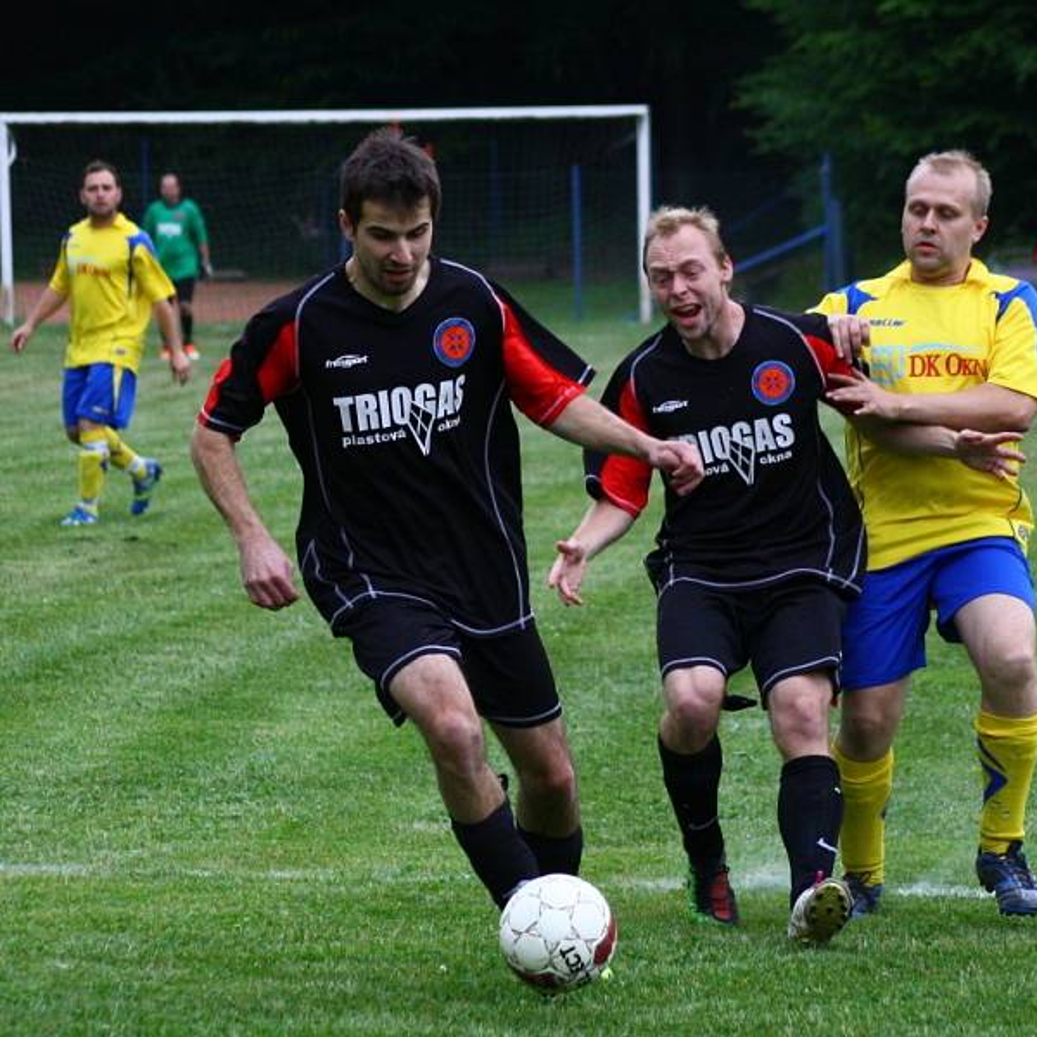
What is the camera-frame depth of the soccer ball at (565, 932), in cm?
1054.7
